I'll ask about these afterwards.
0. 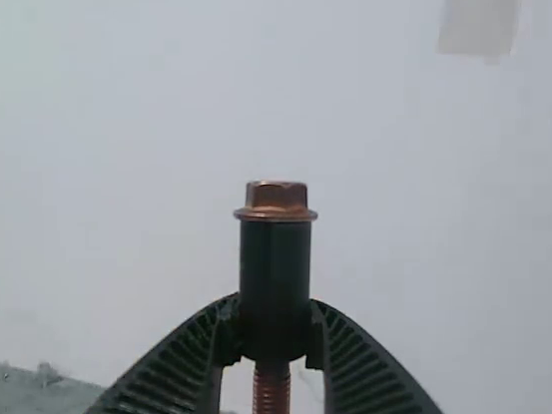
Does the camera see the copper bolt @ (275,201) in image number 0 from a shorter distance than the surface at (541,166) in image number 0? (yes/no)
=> Yes
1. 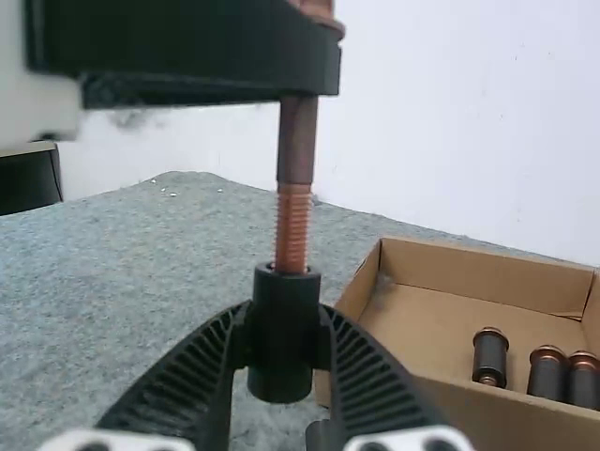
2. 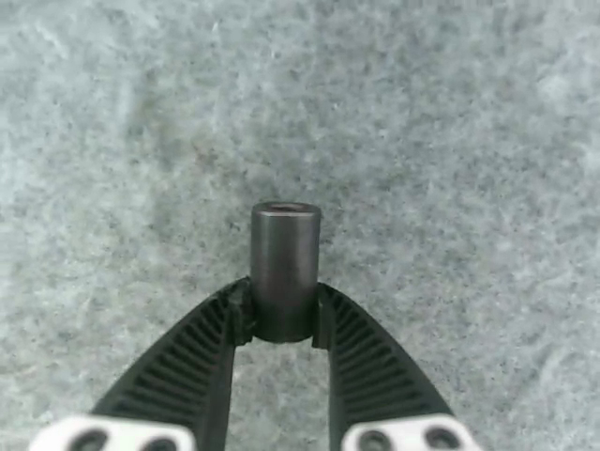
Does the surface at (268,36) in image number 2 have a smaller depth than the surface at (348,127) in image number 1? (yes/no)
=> Yes
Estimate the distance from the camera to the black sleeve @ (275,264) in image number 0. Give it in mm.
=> Approximately 110 millimetres
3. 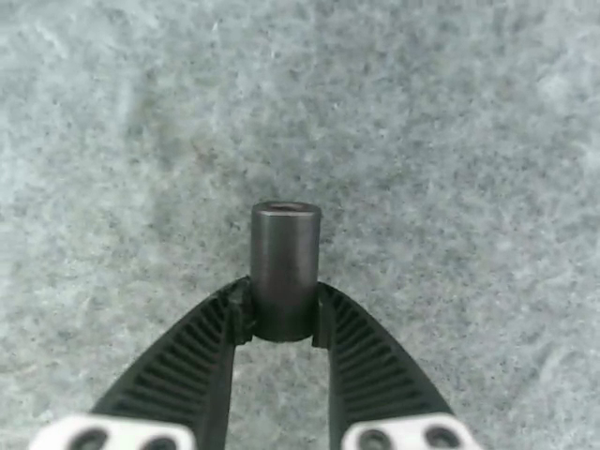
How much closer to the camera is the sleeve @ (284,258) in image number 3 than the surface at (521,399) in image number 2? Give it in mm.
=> 25 millimetres
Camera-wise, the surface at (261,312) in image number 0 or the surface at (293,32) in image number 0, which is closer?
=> The surface at (261,312) in image number 0
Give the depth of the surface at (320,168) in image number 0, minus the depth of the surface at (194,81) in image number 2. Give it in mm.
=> 286 millimetres
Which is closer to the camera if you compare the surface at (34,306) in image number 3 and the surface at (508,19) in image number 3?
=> The surface at (508,19) in image number 3
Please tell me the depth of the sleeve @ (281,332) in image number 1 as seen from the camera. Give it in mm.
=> Approximately 110 millimetres
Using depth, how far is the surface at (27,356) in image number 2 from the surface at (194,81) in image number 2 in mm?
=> Approximately 107 millimetres
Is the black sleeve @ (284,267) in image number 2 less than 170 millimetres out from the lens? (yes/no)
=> Yes
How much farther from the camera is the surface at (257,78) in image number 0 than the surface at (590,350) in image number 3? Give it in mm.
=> 291 millimetres
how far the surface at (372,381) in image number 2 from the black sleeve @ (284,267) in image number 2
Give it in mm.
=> Approximately 36 millimetres
